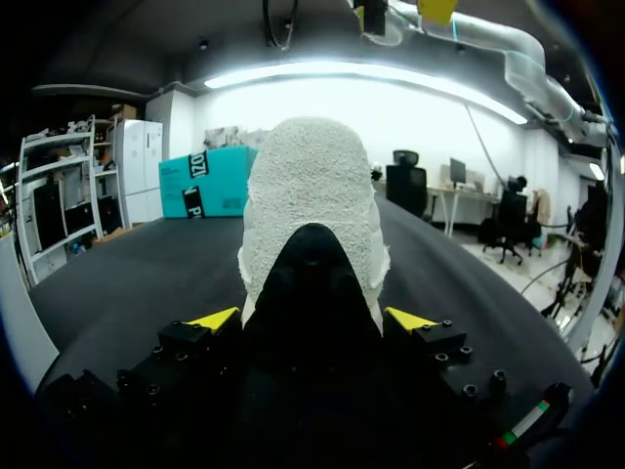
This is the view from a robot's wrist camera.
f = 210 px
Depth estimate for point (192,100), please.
about 108.2 inches
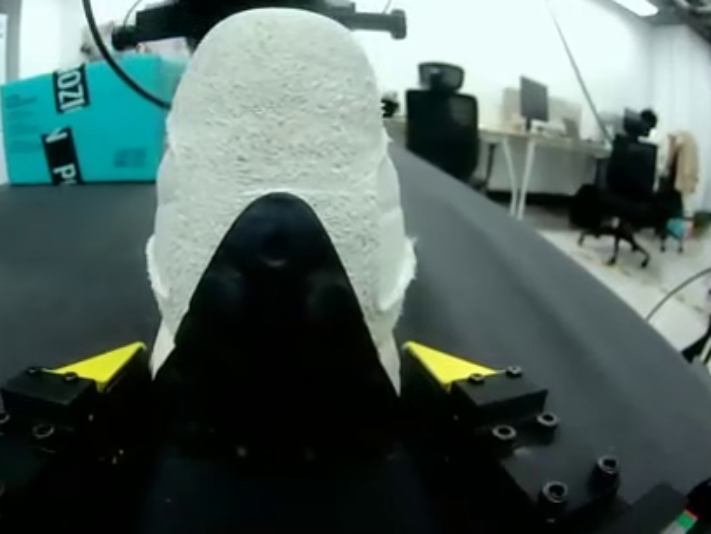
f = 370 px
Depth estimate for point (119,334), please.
about 5.4 inches
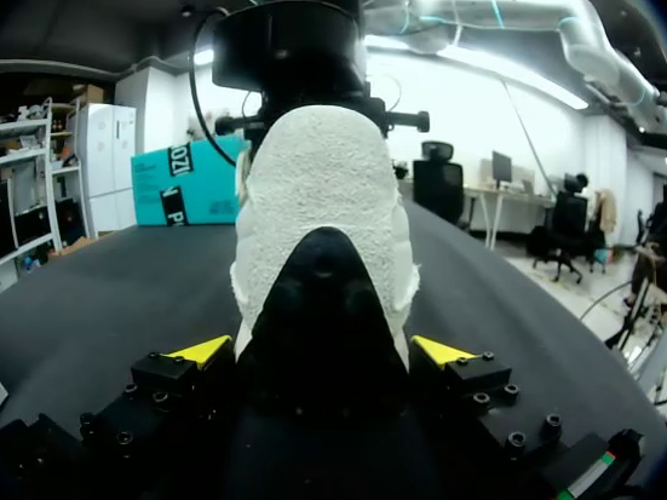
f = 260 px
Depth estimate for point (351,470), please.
about 2.6 inches
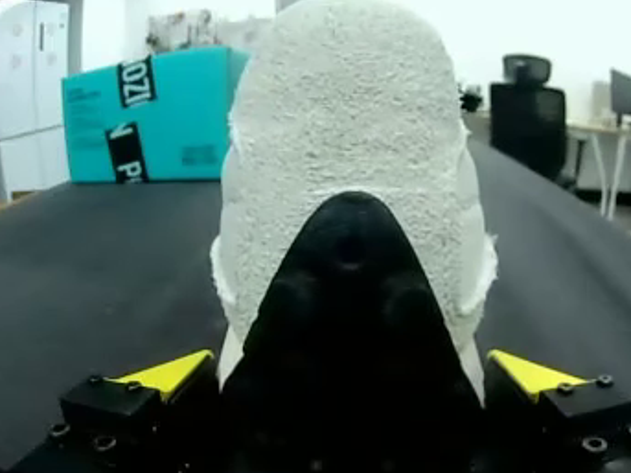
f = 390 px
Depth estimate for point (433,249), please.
about 3.3 inches
